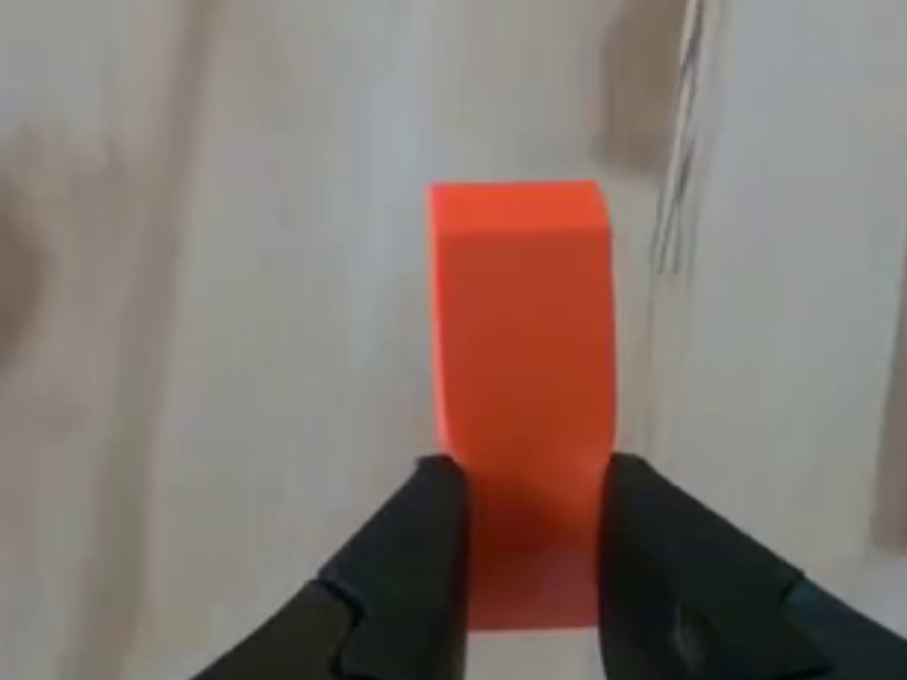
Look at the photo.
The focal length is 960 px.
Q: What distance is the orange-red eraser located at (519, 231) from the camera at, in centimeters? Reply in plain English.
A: The orange-red eraser located at (519, 231) sits 9.4 centimeters from the camera.
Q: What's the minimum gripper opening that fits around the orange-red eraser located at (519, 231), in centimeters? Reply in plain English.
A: To grasp the orange-red eraser located at (519, 231), the gripper must open about 1.8 centimeters.
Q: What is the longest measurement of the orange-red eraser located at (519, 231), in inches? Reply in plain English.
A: Lengthwise, the orange-red eraser located at (519, 231) comes in at around 1.8 inches.
